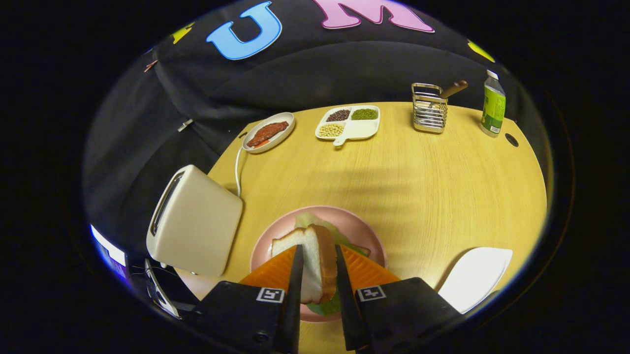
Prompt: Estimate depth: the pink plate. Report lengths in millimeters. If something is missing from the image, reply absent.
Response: 203 millimetres

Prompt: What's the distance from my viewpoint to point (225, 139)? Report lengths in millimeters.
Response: 900 millimetres

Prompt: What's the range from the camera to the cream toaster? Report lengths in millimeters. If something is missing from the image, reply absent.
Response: 207 millimetres

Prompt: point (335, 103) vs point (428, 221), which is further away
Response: Point (335, 103)

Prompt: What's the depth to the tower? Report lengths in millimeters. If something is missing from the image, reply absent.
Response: absent

